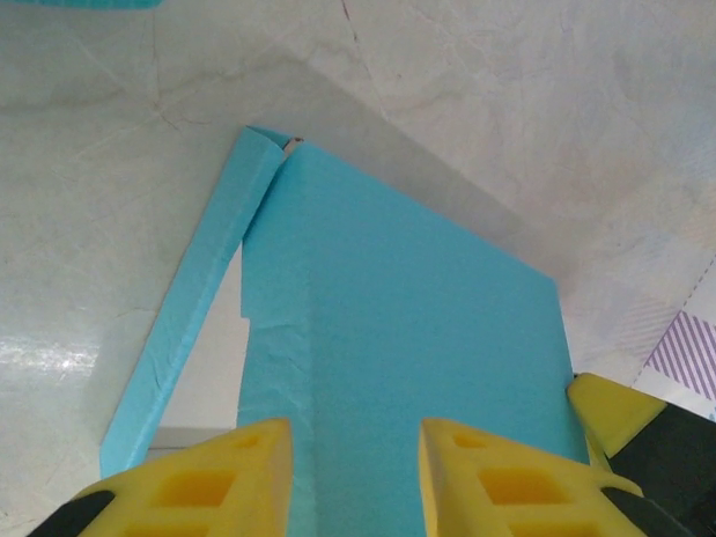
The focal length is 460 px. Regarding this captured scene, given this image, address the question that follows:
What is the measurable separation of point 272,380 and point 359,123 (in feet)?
0.331

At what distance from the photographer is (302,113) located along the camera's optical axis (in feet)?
0.508

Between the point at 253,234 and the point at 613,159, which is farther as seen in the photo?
the point at 613,159

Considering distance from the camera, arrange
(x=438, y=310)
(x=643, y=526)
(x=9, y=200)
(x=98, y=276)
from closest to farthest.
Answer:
1. (x=643, y=526)
2. (x=9, y=200)
3. (x=98, y=276)
4. (x=438, y=310)

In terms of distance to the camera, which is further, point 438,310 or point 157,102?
point 438,310

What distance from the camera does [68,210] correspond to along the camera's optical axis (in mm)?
126

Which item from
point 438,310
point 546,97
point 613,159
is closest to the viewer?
point 438,310

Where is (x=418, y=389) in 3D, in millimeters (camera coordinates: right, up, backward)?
(18, -36, -137)

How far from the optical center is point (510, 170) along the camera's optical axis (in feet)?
0.779

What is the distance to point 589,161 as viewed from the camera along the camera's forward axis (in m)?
0.279

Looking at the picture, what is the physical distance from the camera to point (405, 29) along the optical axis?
16.4cm

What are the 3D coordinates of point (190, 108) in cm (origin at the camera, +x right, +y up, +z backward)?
(-5.0, 4.7, -13.3)

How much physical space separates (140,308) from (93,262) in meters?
0.023

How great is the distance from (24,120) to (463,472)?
128 mm

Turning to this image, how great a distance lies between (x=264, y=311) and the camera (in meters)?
0.128

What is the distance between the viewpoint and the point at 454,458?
0.071 meters

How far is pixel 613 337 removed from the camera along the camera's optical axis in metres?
0.456

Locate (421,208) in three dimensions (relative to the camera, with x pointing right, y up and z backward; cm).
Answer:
(2.4, 2.2, -17.1)

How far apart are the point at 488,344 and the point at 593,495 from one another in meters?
0.121

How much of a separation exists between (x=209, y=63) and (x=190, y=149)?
2.6cm

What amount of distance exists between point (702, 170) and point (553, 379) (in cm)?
30.7

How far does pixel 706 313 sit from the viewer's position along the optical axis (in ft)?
1.987

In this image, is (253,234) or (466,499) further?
(253,234)
